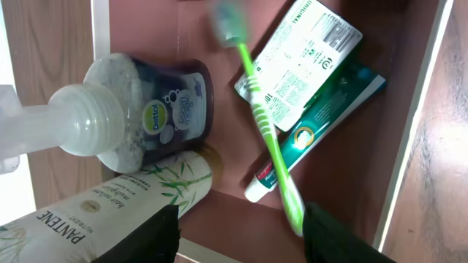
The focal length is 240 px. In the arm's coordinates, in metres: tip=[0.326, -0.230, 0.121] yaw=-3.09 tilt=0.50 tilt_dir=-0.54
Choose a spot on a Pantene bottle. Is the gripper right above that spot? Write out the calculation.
Pantene bottle: pixel (70, 231)
Spot straight below the gripper: (290, 152)
Gap right in the picture ~ -0.085 m
Gap up in the picture ~ -0.023 m
Picture right, in the arm's axes = (cos(yaw), sin(yaw)) = (cos(-3.09), sin(-3.09)) = (-0.999, -0.052)
Picture up, in the arm's axes = (-sin(yaw), cos(yaw)) = (0.052, -0.999)
Move = gap right * picture right + gap up * picture up = -0.085 * (-0.999, -0.052) + (-0.023) * (0.052, -0.999) = (0.084, 0.027) m
Target = tip + move = (0.326, -0.230) + (0.084, 0.027) = (0.410, -0.203) m
Length of the move = sqrt(0.084**2 + 0.027**2) = 0.088 m
Lined up (within 0.02 m)? 0.088 >= 0.02, so no
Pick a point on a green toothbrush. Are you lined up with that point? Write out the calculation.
Green toothbrush: pixel (229, 26)
Spot straight below the gripper: (290, 152)
Gap right in the picture ~ -0.058 m
Gap up in the picture ~ 0.102 m
Picture right, in the arm's axes = (cos(yaw), sin(yaw)) = (cos(-3.09), sin(-3.09)) = (-0.999, -0.052)
Picture up, in the arm's axes = (-sin(yaw), cos(yaw)) = (0.052, -0.999)
Move = gap right * picture right + gap up * picture up = -0.058 * (-0.999, -0.052) + 0.102 * (0.052, -0.999) = (0.063, -0.099) m
Target = tip + move = (0.326, -0.230) + (0.063, -0.099) = (0.389, -0.329) m
Length of the move = sqrt(0.063**2 + (-0.099)**2) = 0.117 m
Lined up (within 0.02 m)? 0.117 >= 0.02, so no
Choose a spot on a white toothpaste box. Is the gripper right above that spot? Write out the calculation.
White toothpaste box: pixel (314, 39)
Spot straight below the gripper: (290, 152)
Gap right in the picture ~ 0.014 m
Gap up in the picture ~ 0.083 m
Picture right, in the arm's axes = (cos(yaw), sin(yaw)) = (cos(-3.09), sin(-3.09)) = (-0.999, -0.052)
Picture up, in the arm's axes = (-sin(yaw), cos(yaw)) = (0.052, -0.999)
Move = gap right * picture right + gap up * picture up = 0.014 * (-0.999, -0.052) + 0.083 * (0.052, -0.999) = (-0.010, -0.084) m
Target = tip + move = (0.326, -0.230) + (-0.010, -0.084) = (0.316, -0.314) m
Length of the move = sqrt((-0.010)**2 + (-0.084)**2) = 0.085 m
Lined up (within 0.02 m)? 0.085 >= 0.02, so no
